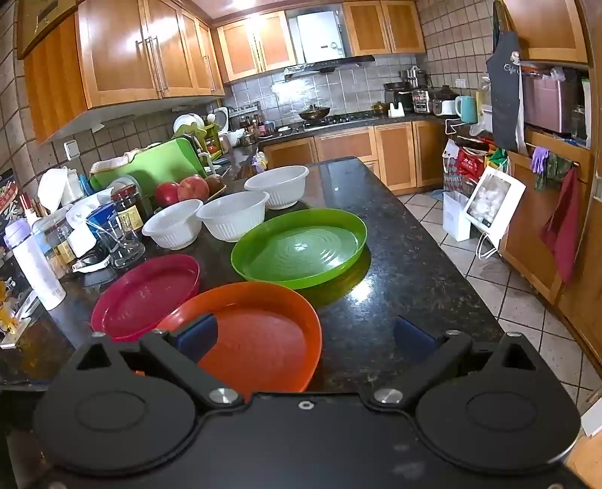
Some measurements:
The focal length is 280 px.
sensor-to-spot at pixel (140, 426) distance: 4 cm
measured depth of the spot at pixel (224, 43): 222 cm
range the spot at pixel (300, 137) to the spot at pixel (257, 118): 63 cm
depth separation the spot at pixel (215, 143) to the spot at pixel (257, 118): 57 cm
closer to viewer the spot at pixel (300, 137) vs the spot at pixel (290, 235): the spot at pixel (290, 235)
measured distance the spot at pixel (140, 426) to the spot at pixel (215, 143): 250 cm
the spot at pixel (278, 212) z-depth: 54 cm
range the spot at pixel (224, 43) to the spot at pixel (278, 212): 274 cm
